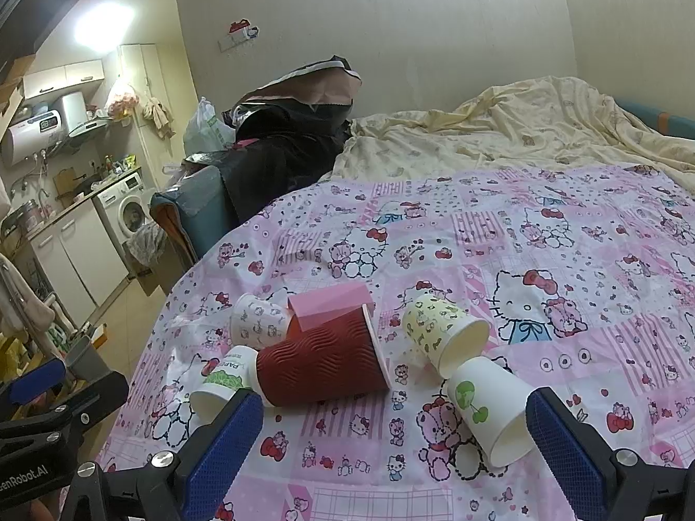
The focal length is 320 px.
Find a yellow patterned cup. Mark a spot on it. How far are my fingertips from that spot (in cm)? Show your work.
Where the fingertips would meet: pixel (396, 387), depth ≈ 12.9 cm
Yellow patterned cup: pixel (451, 337), depth ≈ 28.2 cm
Ahead = object depth - fingertip depth = 28.2 - 12.9 = 15.3 cm
Right of the fingertips ≈ 5.1 cm
Down from the fingertips ≈ -0.2 cm
Total distance = √(ahead² + right² + down²) = √(15.3² + 5.1² + (-0.2)²) = 16.1 cm
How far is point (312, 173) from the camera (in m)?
1.051
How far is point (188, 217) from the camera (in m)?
0.496
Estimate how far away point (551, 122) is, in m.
1.078
